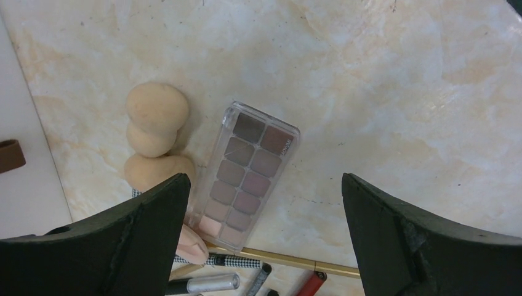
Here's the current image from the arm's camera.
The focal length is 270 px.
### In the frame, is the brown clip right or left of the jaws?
left

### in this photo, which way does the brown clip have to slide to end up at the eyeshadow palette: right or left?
right

